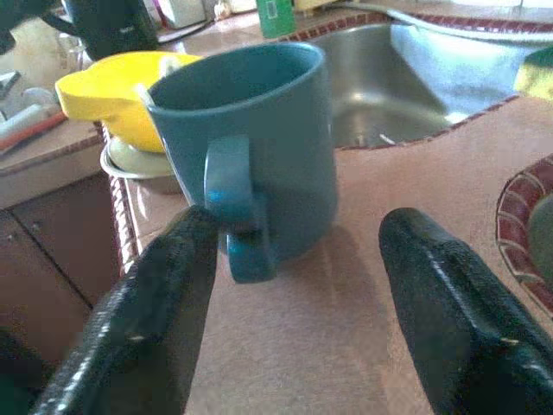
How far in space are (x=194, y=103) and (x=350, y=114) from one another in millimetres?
538

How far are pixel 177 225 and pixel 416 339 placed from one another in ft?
0.207

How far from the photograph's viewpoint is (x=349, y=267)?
0.565 ft

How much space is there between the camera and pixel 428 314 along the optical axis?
2.79 inches

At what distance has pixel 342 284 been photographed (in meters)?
0.164

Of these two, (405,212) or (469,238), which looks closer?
(405,212)

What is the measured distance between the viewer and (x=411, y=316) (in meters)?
0.079

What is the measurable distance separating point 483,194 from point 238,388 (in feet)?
0.539

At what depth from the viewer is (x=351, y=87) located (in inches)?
25.97

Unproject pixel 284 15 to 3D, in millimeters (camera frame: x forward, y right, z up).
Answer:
(596, 12, 324)

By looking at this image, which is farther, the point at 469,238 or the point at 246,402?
the point at 469,238

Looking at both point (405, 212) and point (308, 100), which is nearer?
point (405, 212)

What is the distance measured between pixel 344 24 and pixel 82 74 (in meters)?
0.503

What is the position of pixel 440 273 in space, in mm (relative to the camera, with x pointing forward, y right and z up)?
(66, 31, -13)

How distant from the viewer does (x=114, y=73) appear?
11.00 inches

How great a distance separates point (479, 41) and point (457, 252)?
0.491 m

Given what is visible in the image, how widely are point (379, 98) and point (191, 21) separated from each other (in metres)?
0.581

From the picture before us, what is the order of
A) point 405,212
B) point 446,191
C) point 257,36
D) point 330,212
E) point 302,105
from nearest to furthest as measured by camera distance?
point 405,212, point 302,105, point 330,212, point 446,191, point 257,36

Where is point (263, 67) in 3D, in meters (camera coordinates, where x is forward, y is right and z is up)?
(0.179, -0.007, 0.070)

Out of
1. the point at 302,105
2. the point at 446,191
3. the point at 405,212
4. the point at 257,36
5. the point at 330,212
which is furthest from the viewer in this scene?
the point at 257,36

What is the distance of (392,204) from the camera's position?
0.203 m

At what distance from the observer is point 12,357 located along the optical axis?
2.964ft

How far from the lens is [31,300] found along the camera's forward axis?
0.863m
